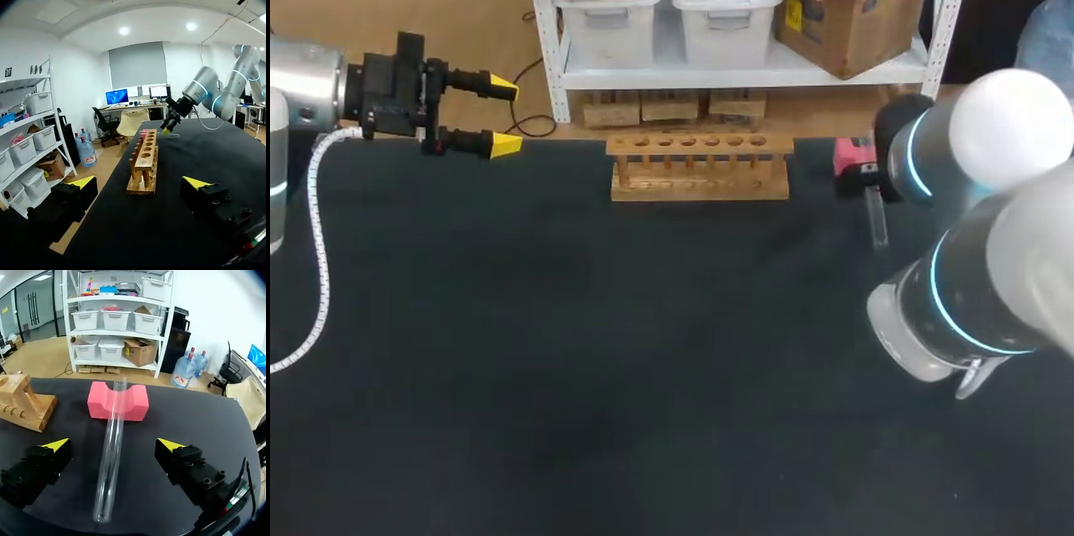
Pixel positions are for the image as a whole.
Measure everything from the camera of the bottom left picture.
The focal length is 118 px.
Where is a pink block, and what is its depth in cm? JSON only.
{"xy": [133, 403], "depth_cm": 15.4}
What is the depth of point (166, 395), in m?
0.22
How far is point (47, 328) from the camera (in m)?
2.56
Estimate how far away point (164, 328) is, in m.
1.15
